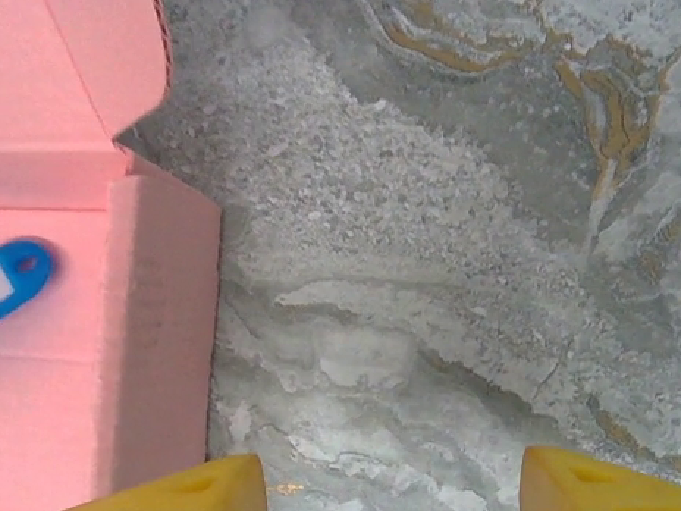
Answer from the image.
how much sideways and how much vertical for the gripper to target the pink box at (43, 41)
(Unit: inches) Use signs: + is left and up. (+2.4, +2.5)
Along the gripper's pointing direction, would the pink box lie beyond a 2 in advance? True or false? False
